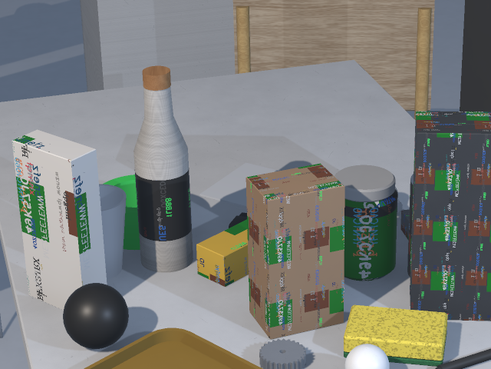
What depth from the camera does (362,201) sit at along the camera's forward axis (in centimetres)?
141.4

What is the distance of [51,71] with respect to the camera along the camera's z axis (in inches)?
188.47

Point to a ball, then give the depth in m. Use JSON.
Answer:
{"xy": [95, 316], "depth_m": 1.308}

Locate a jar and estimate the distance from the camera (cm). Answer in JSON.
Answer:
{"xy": [369, 221], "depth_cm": 142.0}

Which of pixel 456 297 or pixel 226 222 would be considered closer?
pixel 456 297

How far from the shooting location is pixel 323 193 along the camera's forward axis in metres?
1.305

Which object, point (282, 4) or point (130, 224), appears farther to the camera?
point (282, 4)

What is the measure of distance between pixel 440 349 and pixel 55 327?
0.403 metres

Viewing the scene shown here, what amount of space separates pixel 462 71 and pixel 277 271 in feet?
3.080

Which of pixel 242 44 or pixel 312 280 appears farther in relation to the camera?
pixel 242 44

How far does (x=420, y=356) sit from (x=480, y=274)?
116 millimetres

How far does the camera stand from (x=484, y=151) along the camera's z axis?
1.294 metres

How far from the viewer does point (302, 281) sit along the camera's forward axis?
1.339 meters

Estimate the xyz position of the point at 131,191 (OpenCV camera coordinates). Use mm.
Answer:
(-139, 8, 1603)

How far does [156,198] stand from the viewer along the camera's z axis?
144.7 cm

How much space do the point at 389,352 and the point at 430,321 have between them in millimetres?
58

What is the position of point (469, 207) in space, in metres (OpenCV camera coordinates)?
(0.224, 0.023, 1.321)

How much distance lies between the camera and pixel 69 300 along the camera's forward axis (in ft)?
4.353

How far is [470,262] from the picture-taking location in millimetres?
1348
